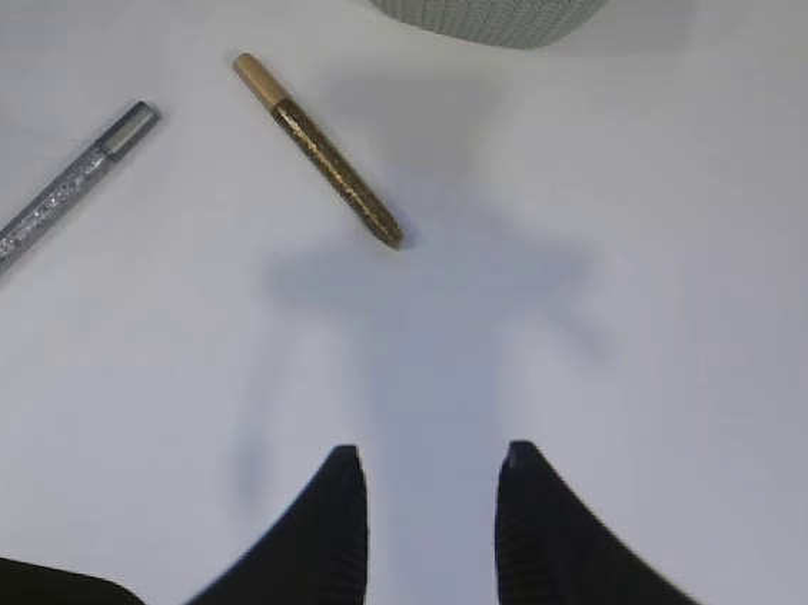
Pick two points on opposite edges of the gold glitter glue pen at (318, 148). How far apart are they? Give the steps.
True size ≈ 12.9 cm
Opposite edges: (239, 56), (399, 243)
Size in the image = √((399 − 239)² + (243 − 56)²) = 246 px
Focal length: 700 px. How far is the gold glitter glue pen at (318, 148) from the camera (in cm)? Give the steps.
Distance = focal length × true size / size in the image = 700 × 12.9 / 246 = 36.7 cm
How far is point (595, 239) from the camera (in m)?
0.395
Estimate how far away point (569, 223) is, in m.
0.394
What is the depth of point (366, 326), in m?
0.372
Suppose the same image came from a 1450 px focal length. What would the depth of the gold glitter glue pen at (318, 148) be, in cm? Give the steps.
Distance = focal length × true size / size in the image = 1450 × 12.9 / 246 = 76.0 cm
